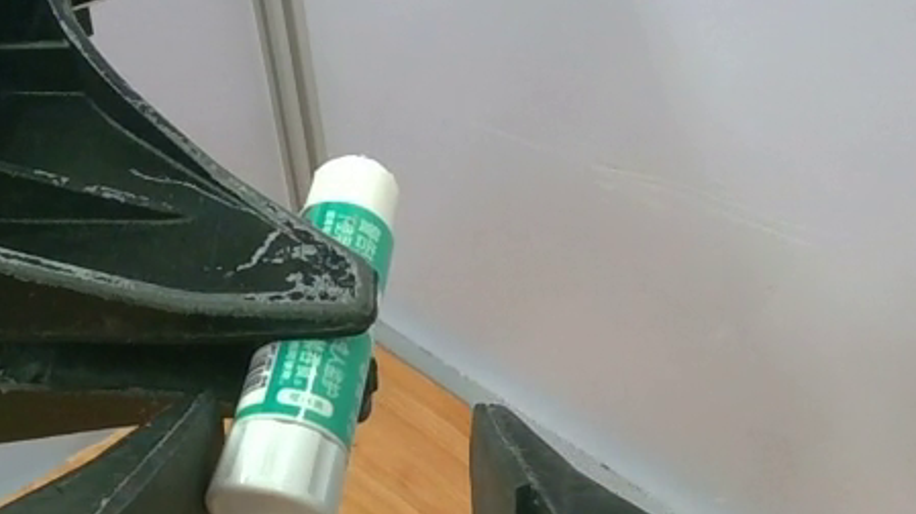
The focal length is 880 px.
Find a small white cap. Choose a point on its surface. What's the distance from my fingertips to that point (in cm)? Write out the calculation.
Where the fingertips would meet: at (343, 415), depth ≈ 14.9 cm
Small white cap: at (276, 486), depth ≈ 12.6 cm
Forward = object depth - fingertip depth = 12.6 - 14.9 = -2.3 cm
Right of the fingertips ≈ -0.9 cm
Down from the fingertips ≈ 0.7 cm
Straight-line distance = √(forward² + right² + down²) = √((-2.3)² + (-0.9)² + 0.7²) = 2.6 cm
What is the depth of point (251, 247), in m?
0.147
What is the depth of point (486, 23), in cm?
56.6
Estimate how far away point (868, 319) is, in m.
0.446
